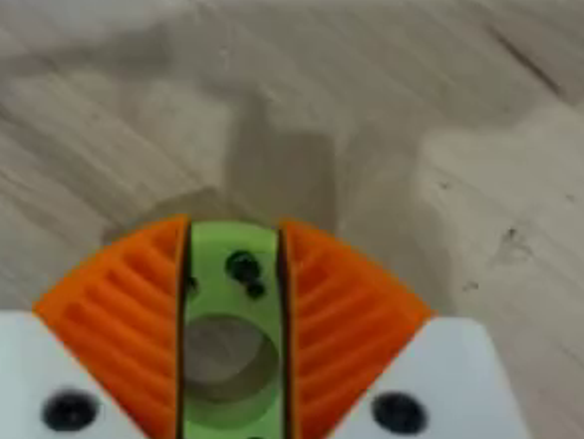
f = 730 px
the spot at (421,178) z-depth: 237 mm
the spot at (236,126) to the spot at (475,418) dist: 123 mm
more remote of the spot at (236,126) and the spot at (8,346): the spot at (236,126)
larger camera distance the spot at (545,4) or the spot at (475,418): the spot at (545,4)
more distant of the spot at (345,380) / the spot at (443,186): the spot at (443,186)
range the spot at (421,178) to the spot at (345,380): 100 mm
